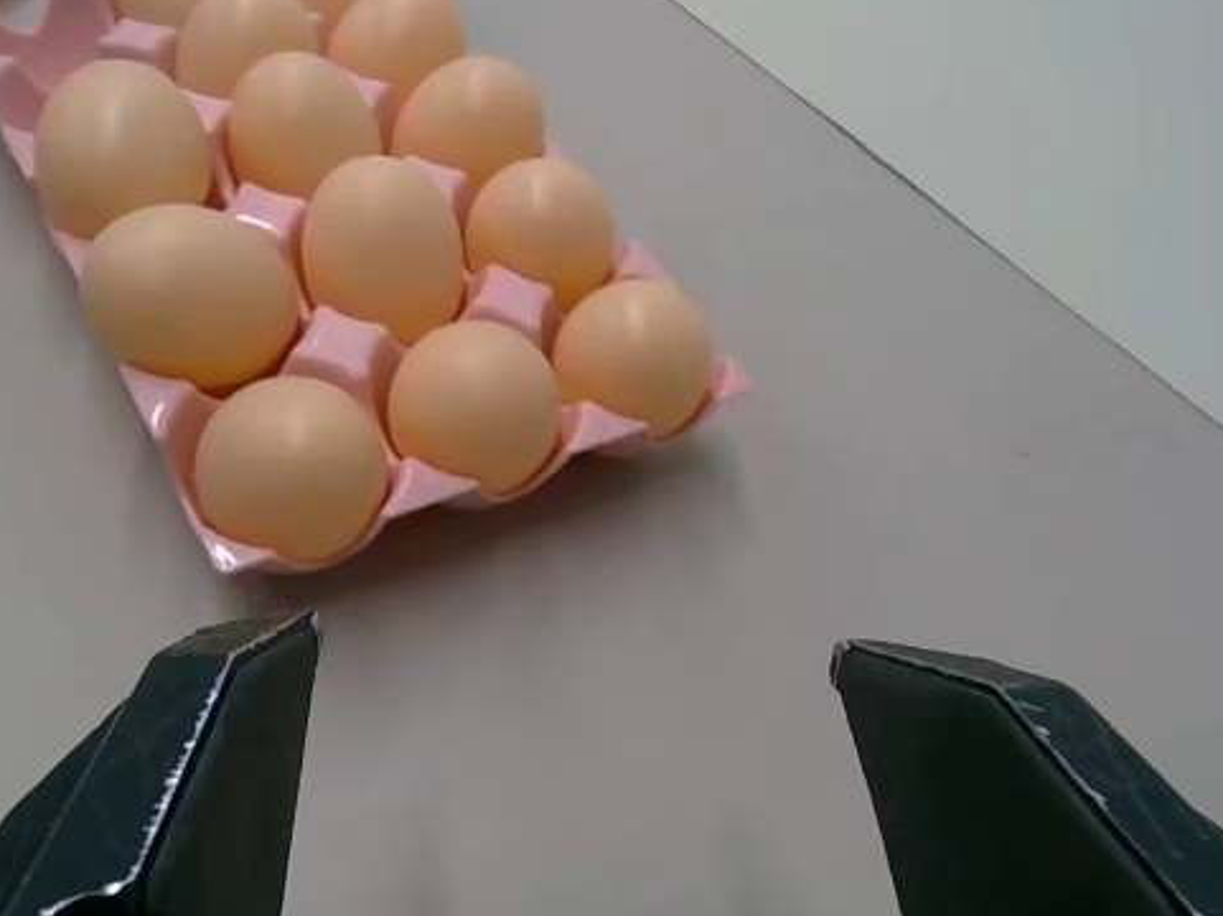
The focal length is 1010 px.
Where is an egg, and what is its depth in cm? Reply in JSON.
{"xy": [191, 296], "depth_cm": 21.9}
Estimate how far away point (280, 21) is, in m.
0.29
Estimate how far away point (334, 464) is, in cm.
20.6
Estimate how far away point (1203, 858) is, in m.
0.06
